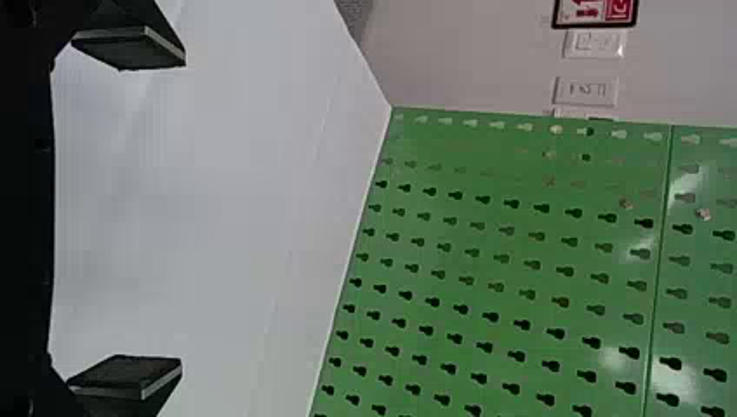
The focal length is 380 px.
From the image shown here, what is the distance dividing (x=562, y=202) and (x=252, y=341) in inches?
21.14

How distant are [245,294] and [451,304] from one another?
35.1cm

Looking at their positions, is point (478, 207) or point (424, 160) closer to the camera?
point (478, 207)

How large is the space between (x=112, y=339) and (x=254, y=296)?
0.18m

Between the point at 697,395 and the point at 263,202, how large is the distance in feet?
2.10

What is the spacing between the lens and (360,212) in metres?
0.74

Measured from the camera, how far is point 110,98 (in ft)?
0.95

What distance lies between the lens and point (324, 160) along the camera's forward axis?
23.11 inches

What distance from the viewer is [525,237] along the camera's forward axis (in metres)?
0.64

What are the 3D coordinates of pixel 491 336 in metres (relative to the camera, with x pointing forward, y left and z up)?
(0.614, -0.203, -0.206)

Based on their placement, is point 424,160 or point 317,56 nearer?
point 317,56

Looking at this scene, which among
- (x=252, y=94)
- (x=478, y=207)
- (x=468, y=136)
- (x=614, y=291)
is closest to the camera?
(x=252, y=94)

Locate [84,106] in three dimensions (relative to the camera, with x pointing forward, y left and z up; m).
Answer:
(0.274, 0.209, 0.077)

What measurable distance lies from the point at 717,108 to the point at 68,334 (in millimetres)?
1044

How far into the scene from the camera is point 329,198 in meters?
0.62

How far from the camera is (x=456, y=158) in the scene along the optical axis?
719 mm

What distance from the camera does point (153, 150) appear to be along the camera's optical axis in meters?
0.33

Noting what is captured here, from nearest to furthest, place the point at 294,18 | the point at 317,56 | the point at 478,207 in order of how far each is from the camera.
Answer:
the point at 294,18, the point at 317,56, the point at 478,207

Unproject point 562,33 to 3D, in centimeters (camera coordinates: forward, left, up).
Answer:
(85.7, -44.8, 40.8)

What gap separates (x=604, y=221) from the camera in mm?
607

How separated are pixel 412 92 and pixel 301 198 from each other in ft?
1.74

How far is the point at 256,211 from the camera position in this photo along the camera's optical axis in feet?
1.52
